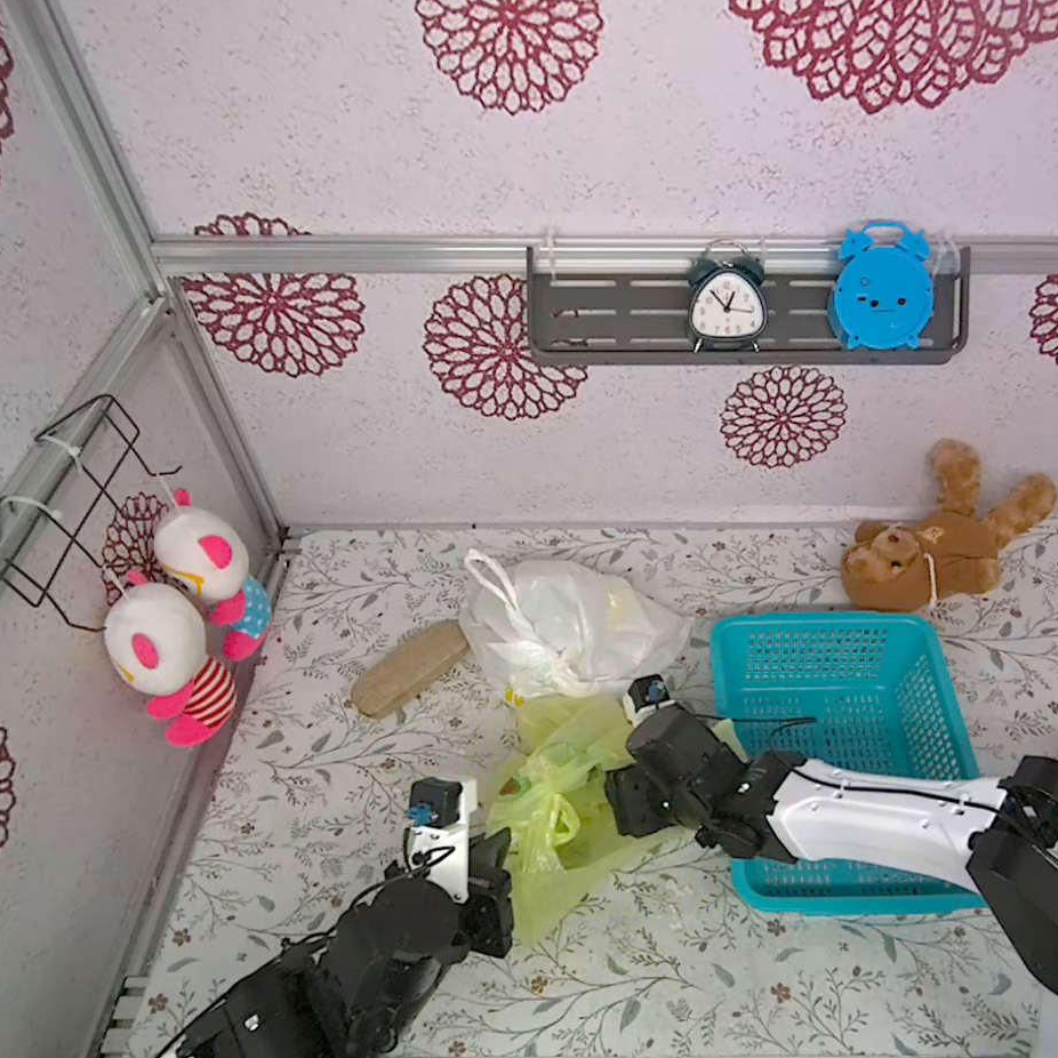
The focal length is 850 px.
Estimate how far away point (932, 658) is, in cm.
97.1
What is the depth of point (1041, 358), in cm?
107.7
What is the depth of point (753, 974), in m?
0.85
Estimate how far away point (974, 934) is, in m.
0.87
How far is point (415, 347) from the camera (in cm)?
105.5
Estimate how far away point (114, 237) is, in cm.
90.6
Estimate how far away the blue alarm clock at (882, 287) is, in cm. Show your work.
Edges: (830, 287), (935, 287)
True size ≈ 11.2 cm
Size in the image = 935 - 830 = 105 px
Depth = focal length * true size / size in the image = 850 * 11.2 / 105 = 90.7 cm
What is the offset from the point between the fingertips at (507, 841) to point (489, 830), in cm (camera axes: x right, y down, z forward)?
-1.2, -1.6, -2.3
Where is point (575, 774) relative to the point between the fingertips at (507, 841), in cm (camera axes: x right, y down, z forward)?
5.7, -5.5, 2.4
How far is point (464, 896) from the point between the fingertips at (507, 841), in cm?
10.5
